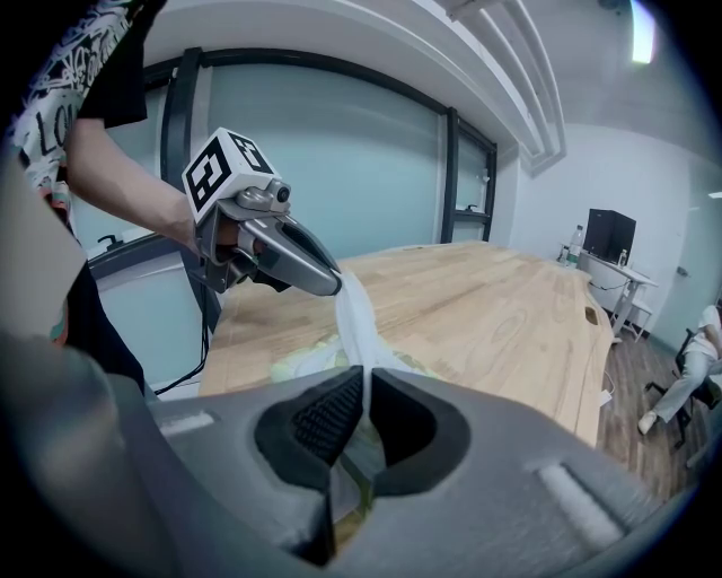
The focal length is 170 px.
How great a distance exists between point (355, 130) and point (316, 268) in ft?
3.50

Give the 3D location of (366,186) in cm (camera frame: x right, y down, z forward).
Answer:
(0.5, -58.7, 94.3)

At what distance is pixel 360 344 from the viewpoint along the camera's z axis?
4.99 inches

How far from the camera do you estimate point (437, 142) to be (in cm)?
107.3

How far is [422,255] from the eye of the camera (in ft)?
2.15

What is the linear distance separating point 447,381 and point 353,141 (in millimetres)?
1124

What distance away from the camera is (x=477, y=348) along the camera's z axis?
0.20 metres

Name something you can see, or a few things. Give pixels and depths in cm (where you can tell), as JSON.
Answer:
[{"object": "white wipe", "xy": [351, 322]}, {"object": "worktop", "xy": [486, 305], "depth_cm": 30.5}, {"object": "pack", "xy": [288, 364]}]

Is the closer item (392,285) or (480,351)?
(480,351)

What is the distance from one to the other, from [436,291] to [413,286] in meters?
0.05

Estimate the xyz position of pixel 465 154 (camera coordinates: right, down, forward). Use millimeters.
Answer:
(972, -1267, 1275)

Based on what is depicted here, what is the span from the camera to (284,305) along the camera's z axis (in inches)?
12.38

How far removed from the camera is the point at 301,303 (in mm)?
323

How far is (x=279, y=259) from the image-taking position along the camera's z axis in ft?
0.47

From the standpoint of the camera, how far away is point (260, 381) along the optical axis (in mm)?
164

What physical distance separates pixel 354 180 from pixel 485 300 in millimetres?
914

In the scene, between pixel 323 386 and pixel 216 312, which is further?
pixel 216 312

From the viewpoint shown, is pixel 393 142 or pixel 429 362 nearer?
pixel 429 362
